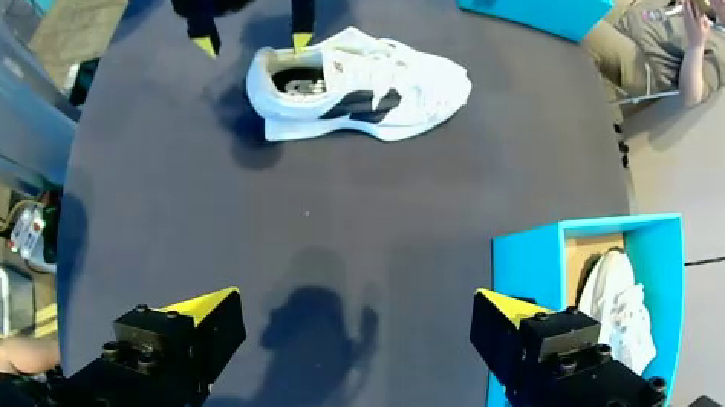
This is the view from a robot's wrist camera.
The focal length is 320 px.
Q1. For my lab report, what is the width of the shoe near x=378, y=87 (inches)? Format: JSON
A1. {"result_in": 4.8}

Q2. Can you tell how far the shoe near x=378, y=87 is from the camera (inches)? Format: JSON
A2. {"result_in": 13.8}

